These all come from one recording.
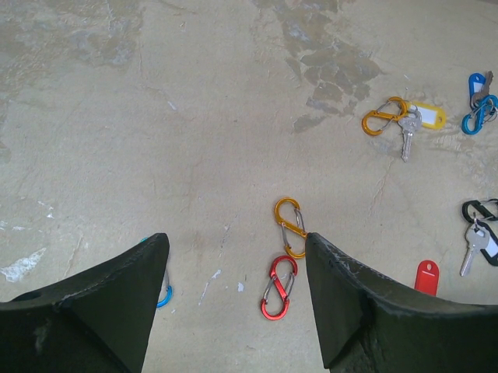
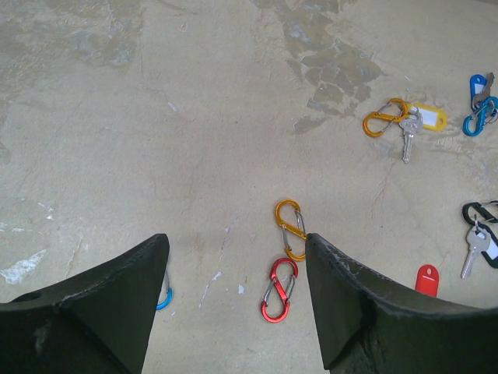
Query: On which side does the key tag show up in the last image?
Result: right
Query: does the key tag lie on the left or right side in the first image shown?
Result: right
